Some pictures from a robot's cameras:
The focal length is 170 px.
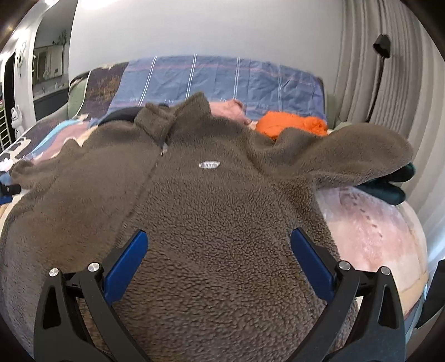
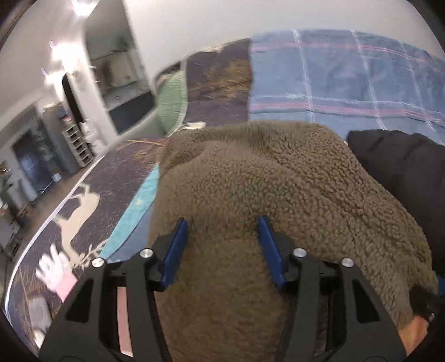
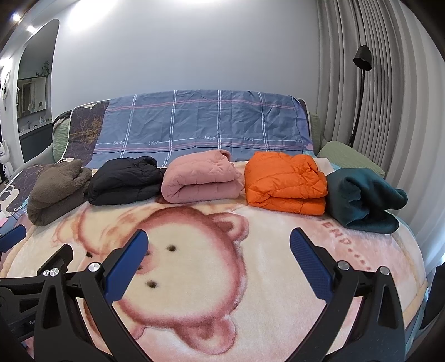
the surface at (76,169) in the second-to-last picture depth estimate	2271 millimeters
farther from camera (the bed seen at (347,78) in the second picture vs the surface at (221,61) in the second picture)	the surface at (221,61) in the second picture
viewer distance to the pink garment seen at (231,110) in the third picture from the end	440 millimeters
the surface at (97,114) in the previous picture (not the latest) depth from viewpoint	1907 millimeters
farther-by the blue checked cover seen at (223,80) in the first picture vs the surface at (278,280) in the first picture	841 millimeters
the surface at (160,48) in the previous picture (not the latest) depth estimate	934 millimeters
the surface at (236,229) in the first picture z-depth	196 millimeters
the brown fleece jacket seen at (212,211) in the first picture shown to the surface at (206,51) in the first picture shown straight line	1234 millimeters
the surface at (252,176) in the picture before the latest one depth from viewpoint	136 millimeters
